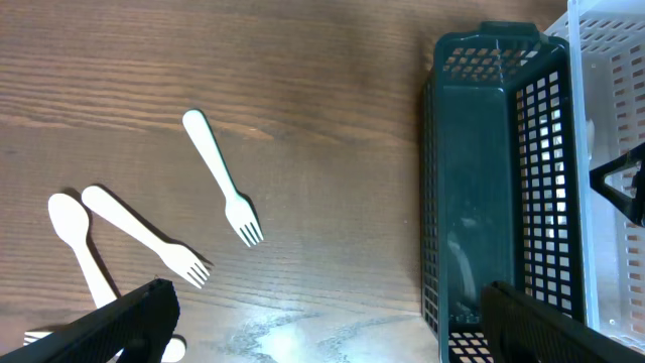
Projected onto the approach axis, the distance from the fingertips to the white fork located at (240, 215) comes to two hundred twenty-two millimetres.
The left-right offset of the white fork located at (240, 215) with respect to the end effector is eighty-nine millimetres left.
